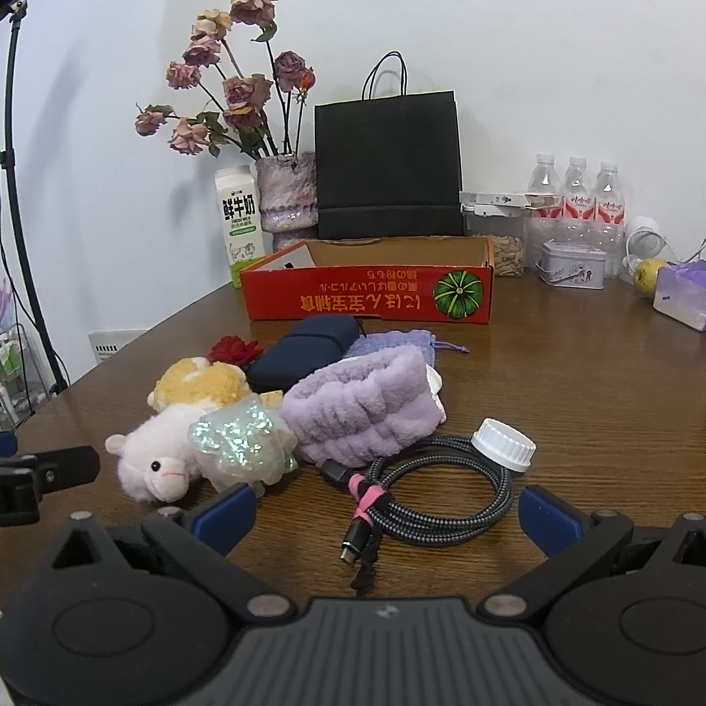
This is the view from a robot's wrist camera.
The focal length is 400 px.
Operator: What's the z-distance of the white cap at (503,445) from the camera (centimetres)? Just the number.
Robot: 23.6
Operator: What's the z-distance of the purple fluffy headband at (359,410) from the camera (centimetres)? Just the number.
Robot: 23.1
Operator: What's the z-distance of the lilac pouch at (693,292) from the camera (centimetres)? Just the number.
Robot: 43.9
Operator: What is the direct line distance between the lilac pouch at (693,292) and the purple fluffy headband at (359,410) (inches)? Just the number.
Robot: 20.3
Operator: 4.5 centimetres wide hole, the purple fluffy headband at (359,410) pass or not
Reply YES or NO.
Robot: NO.
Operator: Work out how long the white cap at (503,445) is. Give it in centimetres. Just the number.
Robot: 3.8
